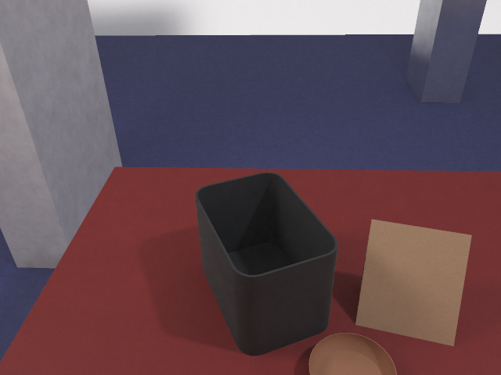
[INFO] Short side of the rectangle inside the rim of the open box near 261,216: 15.9cm
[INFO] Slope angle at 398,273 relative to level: 57 degrees
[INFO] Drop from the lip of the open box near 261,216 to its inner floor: 17.2cm
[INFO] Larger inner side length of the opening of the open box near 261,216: 23.8cm
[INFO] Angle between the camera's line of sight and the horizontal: 34 degrees
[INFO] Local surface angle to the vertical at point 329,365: 90 degrees
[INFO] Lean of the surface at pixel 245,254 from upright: 90 degrees
